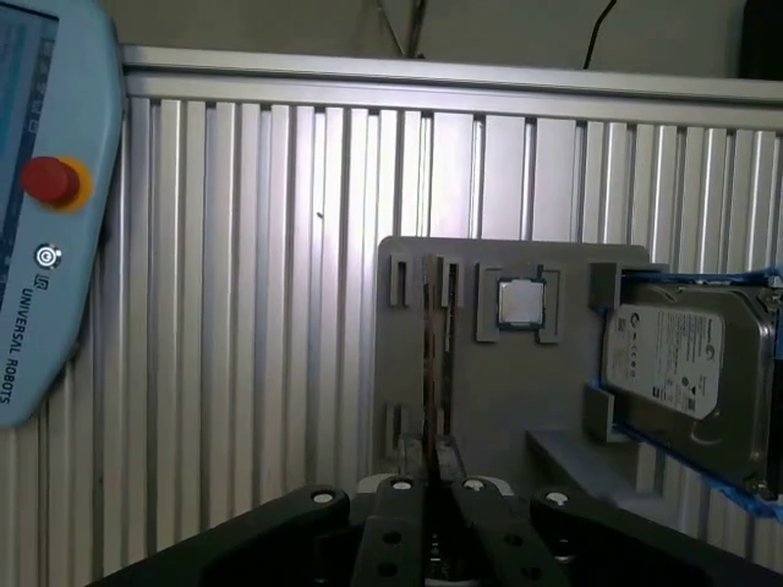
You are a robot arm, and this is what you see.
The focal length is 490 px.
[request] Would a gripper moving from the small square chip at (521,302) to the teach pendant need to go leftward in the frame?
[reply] Yes
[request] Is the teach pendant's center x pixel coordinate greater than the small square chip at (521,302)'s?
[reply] No
